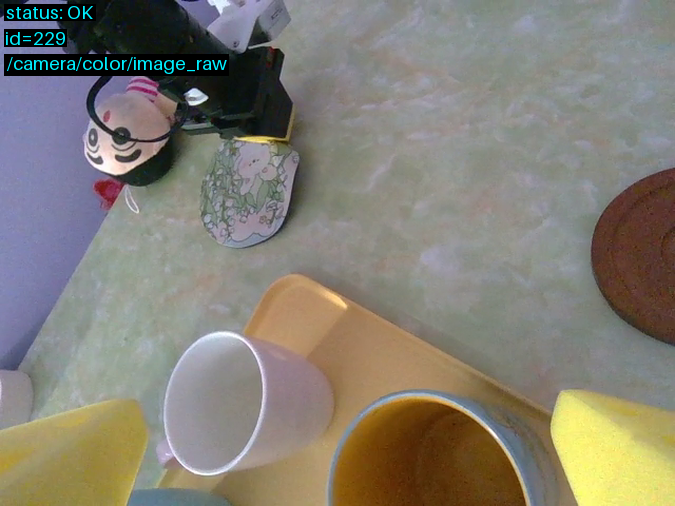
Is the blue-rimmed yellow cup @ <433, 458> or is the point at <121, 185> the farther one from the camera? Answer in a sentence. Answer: The more distant is the point at <121, 185>.
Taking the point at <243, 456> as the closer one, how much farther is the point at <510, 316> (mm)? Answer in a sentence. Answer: I'd say 56 mm.
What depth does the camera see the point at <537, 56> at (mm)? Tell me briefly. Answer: Maybe 333 mm.
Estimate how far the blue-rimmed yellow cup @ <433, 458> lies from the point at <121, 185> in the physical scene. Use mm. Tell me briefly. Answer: About 605 mm, straight-line.
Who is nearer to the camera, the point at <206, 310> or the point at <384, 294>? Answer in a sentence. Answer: The point at <384, 294> is the nearer one.
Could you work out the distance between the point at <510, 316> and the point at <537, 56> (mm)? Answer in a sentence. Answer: I get 216 mm.
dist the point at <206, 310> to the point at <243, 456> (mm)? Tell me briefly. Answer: 224 mm or so.
